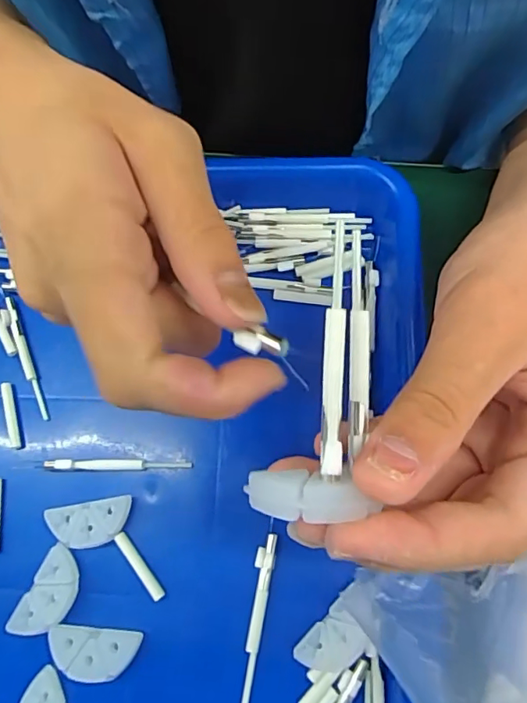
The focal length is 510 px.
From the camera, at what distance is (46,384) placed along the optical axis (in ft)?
0.852

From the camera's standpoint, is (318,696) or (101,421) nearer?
(318,696)

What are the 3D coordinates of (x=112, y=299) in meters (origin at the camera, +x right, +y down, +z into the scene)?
(-0.040, -0.014, 0.135)

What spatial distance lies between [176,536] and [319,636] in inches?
2.95

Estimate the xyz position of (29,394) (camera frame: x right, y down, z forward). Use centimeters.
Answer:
(-11.8, 2.2, 25.9)

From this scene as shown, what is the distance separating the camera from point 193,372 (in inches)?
5.59

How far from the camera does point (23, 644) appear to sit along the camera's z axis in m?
0.220

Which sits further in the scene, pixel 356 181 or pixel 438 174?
pixel 438 174

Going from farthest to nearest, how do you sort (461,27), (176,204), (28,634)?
(28,634) > (461,27) > (176,204)

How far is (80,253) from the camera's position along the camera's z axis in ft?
0.438

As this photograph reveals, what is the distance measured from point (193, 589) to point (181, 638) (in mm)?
20

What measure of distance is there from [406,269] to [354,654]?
0.168 meters

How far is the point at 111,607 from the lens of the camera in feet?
0.742

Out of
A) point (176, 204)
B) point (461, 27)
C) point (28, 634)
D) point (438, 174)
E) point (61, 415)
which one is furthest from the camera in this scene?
point (438, 174)

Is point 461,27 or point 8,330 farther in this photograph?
point 8,330

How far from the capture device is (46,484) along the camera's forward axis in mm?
243

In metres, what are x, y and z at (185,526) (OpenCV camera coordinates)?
(-0.036, 0.081, 0.235)

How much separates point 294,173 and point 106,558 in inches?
8.27

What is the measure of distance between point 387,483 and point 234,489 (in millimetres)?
128

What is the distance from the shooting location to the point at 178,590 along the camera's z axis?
226 mm

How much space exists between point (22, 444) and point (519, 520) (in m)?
0.222

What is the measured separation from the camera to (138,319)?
0.138m

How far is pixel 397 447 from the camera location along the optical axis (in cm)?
12.7
